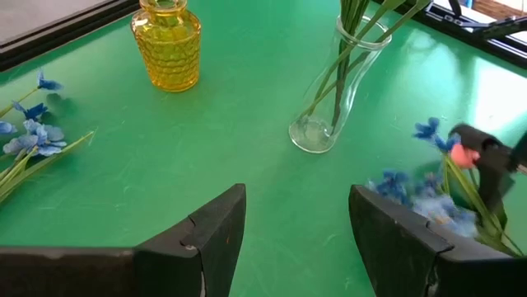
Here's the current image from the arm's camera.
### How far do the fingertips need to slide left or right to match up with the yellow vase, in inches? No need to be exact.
5 inches to the left

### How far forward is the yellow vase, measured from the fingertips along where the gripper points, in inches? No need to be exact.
8 inches

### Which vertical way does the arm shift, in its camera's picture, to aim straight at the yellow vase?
Up

